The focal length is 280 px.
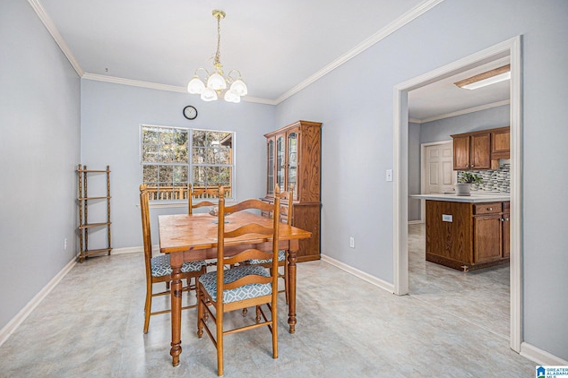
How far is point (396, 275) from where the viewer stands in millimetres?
2726

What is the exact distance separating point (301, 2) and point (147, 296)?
270 cm

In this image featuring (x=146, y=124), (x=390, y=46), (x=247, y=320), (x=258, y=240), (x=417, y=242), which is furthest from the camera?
(x=417, y=242)

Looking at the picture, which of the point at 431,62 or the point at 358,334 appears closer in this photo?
the point at 358,334

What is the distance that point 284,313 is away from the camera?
233 centimetres

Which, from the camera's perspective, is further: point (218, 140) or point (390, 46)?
point (218, 140)

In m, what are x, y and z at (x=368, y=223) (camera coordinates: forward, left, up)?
(3.13, -0.95, -0.39)

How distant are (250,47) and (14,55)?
6.90 feet

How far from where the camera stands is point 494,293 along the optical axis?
2.77 meters

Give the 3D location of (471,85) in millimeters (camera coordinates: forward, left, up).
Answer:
(3761, -2545, 1404)

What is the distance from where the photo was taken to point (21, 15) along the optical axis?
2.21 metres

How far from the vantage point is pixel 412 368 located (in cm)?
165

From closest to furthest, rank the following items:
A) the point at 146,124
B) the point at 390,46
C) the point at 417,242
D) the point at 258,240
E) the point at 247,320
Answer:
1. the point at 258,240
2. the point at 247,320
3. the point at 390,46
4. the point at 146,124
5. the point at 417,242

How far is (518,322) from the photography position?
1.79 meters

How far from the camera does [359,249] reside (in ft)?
10.7

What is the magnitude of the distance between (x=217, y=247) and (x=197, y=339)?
82cm

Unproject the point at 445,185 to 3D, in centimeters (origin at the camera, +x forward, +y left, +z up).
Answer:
(651, -379, 7)

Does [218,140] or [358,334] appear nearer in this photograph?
[358,334]

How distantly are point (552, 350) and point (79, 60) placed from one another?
5327mm

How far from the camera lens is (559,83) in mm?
1606

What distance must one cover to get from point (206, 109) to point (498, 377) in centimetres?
478

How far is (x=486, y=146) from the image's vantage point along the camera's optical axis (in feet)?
17.2

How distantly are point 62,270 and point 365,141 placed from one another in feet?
12.5
